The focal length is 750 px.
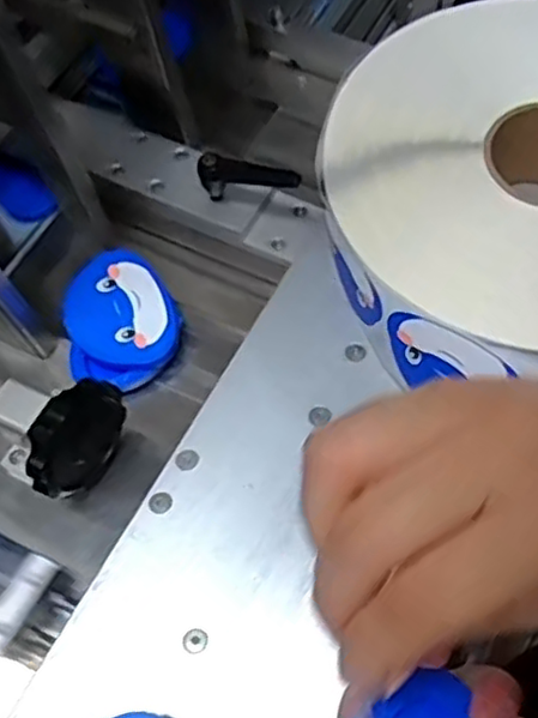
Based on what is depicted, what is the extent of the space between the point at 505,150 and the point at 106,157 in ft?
0.905

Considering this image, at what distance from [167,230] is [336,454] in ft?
1.391

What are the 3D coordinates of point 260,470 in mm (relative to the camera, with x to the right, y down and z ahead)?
(-3, 69, 454)

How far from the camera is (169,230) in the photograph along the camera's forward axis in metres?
0.581

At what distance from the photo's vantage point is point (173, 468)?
0.462 meters

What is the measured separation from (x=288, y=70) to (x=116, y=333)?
0.938 ft

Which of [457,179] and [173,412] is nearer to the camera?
[457,179]

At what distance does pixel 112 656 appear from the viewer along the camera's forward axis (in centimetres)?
41.1

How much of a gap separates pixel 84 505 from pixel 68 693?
0.439 feet

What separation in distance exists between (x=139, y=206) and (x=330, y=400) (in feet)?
0.692

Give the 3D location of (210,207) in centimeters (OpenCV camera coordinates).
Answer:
(-3.5, -10.0, 54.8)

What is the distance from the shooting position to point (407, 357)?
0.438 metres

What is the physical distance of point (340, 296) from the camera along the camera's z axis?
1.642 ft

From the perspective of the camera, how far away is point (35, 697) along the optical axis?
1.321 ft

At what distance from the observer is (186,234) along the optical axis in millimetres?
576

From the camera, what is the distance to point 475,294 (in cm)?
40.8

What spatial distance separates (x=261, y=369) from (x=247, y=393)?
0.064 ft

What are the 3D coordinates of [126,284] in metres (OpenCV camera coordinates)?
(-0.094, -0.047, 0.558)

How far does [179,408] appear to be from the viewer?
0.539 metres
